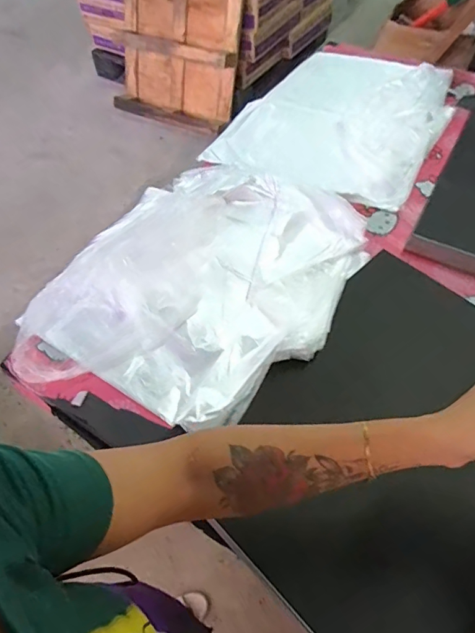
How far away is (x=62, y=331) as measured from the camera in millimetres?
742

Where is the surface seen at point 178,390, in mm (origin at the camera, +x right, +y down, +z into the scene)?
(-91, 112, 678)

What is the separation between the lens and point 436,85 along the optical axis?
1.152 m

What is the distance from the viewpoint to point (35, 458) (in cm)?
28.1

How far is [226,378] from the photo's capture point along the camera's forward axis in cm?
64.1

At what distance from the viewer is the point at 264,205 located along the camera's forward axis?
912 mm

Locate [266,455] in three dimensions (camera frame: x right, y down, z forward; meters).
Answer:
(0.024, 0.121, 0.392)

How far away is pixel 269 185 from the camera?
0.931 metres

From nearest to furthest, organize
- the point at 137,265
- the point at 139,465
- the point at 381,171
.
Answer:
the point at 139,465, the point at 137,265, the point at 381,171

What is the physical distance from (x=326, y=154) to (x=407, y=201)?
0.777ft

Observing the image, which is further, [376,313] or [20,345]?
[376,313]

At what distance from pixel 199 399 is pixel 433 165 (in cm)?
75.0

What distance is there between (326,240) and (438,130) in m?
0.499

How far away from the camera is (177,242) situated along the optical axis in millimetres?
812

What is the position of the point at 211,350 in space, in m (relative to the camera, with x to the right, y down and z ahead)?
(-0.042, 0.054, 0.710)

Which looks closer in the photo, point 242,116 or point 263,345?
point 263,345

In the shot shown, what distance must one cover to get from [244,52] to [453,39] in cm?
105.4

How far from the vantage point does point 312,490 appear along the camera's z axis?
409 millimetres

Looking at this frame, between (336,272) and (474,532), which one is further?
(336,272)

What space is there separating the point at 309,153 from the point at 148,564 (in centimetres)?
123.3

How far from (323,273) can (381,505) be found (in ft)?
1.241

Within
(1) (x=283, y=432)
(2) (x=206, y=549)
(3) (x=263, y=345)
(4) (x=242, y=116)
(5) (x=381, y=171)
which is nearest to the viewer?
(1) (x=283, y=432)

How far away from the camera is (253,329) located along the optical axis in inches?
28.01
